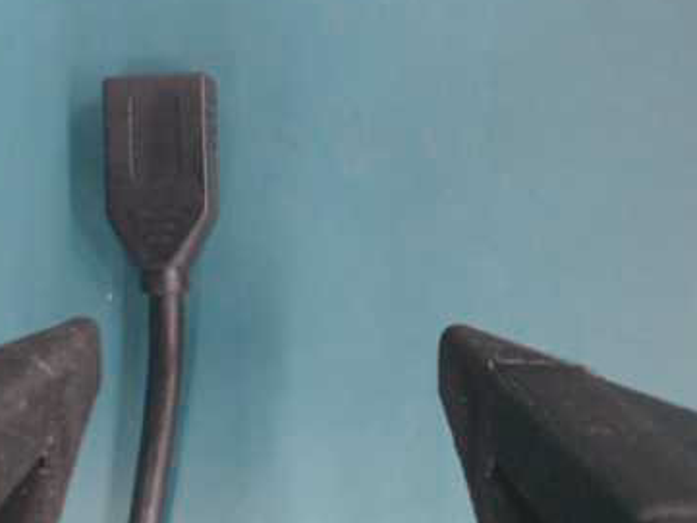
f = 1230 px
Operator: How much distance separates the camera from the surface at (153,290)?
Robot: 198 mm
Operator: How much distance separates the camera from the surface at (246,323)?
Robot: 207 mm
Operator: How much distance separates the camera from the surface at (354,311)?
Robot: 208 mm
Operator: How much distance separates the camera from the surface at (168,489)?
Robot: 206 mm
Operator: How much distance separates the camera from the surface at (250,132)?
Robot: 206 mm
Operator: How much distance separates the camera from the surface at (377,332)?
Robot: 208 mm
